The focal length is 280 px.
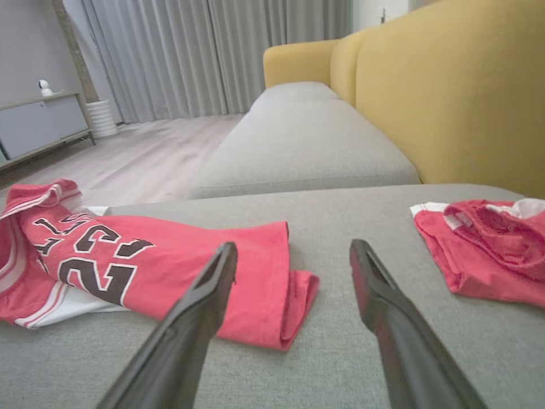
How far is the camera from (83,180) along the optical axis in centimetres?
192.4

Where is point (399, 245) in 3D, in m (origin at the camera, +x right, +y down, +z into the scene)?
(0.140, 0.045, 0.297)

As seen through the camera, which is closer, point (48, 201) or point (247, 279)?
point (247, 279)

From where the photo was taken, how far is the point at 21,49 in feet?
8.35

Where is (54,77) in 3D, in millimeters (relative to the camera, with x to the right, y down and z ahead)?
(-2137, -1245, 2885)

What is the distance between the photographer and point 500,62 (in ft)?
1.47

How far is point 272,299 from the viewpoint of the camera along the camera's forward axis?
8.71 inches

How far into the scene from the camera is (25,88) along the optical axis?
2.57 m

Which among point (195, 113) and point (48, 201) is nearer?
point (48, 201)

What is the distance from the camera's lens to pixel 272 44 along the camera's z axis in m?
3.42

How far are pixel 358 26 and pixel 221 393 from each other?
336.9 cm

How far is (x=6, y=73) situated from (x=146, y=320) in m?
3.23

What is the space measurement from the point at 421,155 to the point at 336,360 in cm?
60.1

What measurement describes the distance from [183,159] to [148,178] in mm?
364

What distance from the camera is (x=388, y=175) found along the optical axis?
0.61 meters

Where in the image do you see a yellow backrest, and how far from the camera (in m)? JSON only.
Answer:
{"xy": [482, 86], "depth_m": 0.474}

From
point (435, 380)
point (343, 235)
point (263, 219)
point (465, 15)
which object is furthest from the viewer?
point (465, 15)

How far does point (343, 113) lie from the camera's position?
111.9cm
